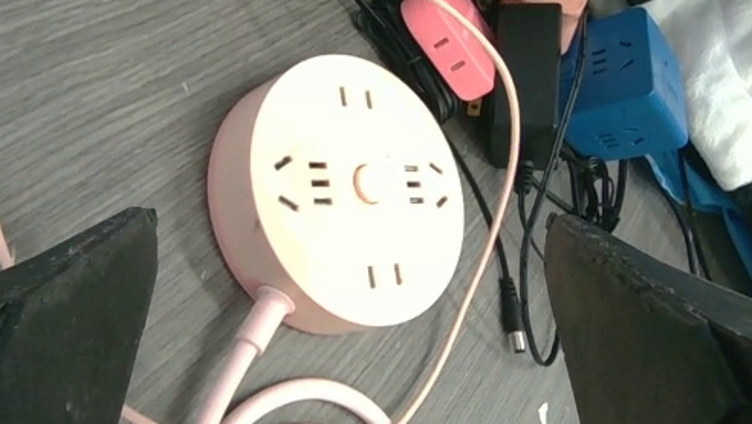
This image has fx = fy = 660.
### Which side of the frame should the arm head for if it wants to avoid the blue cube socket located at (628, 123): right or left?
left

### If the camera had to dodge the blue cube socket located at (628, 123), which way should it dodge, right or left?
left

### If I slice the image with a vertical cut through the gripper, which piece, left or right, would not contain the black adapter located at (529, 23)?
left

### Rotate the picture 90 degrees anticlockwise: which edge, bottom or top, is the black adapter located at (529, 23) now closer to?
top

